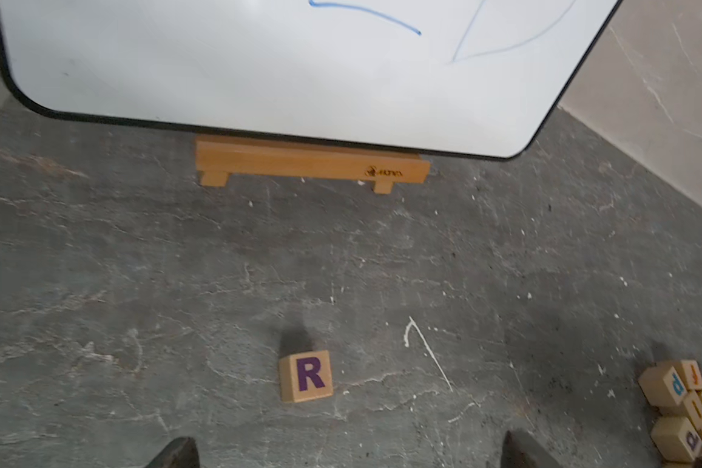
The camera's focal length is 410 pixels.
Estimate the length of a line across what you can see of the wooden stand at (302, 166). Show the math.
Actual span ~ 18.7 cm
Opposite edges: (196, 160), (427, 174)
Apparent span = sqrt((427 - 196)**2 + (174 - 160)**2) = 231 px
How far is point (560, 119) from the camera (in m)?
0.572
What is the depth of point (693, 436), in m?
0.427
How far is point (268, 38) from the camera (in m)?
0.258
